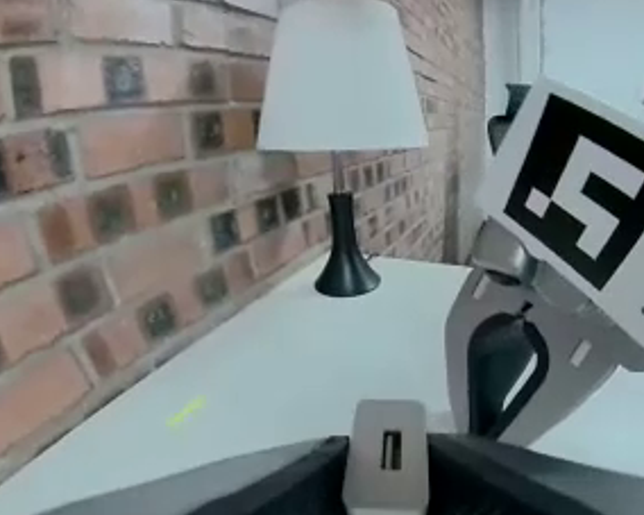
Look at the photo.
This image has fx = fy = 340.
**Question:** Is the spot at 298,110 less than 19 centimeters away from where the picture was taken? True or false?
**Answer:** false

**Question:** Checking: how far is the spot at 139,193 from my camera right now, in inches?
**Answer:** approx. 12.8 inches

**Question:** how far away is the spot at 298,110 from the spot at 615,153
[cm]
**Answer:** approx. 30.9 centimeters

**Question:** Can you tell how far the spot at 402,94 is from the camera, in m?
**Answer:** approx. 0.355 meters

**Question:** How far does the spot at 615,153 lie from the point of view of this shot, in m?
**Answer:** approx. 0.080 meters

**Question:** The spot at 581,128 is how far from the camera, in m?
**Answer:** approx. 0.088 meters

